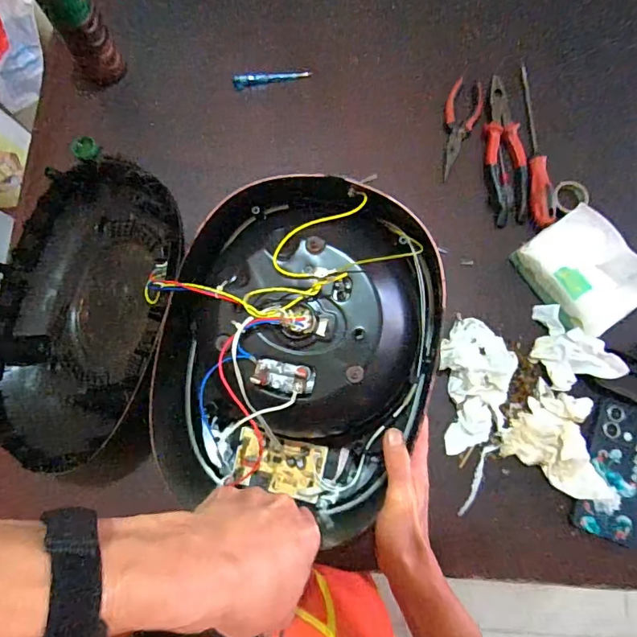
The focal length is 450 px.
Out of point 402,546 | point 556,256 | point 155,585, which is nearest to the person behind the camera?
point 155,585

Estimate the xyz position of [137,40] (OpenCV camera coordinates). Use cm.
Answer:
(-25.5, -39.2, 63.9)

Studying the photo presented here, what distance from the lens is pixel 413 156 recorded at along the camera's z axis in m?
0.641

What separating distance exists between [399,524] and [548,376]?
29.6cm

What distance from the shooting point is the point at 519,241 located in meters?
0.602

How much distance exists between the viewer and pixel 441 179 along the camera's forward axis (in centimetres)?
63.1

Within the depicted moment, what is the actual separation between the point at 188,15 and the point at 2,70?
1089mm

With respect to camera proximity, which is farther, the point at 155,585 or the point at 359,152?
the point at 359,152

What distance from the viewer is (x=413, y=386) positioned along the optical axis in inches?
18.32

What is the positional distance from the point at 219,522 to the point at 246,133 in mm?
569

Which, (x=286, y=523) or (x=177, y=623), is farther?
(x=286, y=523)

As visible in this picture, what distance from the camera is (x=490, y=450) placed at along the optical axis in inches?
22.03

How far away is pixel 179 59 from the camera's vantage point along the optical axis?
0.654 metres

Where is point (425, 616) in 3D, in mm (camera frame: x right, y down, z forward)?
(90, 251, 381)

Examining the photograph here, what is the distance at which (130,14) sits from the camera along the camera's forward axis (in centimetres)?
62.4

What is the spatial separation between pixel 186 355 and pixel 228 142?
0.346m

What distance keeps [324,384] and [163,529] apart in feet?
0.618

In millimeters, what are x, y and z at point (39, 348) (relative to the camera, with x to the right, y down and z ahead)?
(-354, 38, 573)

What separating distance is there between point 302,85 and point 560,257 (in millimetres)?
428

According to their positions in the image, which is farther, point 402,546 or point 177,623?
point 402,546

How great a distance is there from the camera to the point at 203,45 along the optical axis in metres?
0.646

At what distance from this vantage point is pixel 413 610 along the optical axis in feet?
1.267

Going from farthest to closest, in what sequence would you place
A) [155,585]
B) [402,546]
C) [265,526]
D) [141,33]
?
[141,33], [402,546], [265,526], [155,585]
